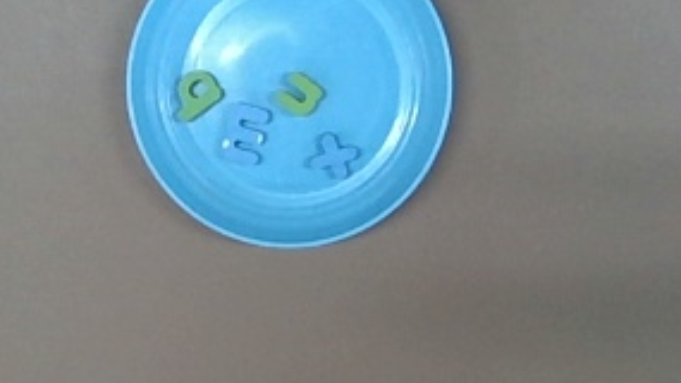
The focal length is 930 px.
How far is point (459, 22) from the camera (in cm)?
58.3
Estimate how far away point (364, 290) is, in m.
0.61
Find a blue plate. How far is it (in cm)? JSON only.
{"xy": [287, 65], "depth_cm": 58.4}
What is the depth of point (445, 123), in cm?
56.7
